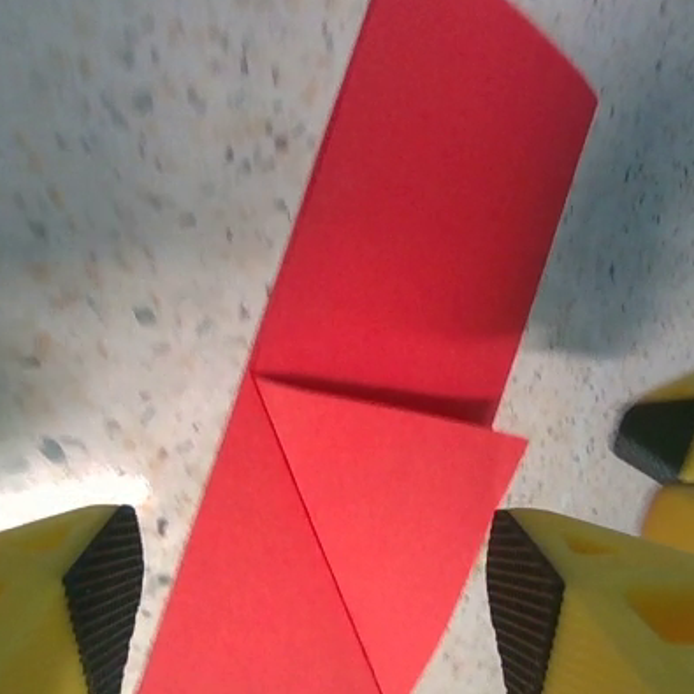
In the left-right direction, how far is the red paper at (357, 487) from the fingers?

Right 1.1 centimetres.

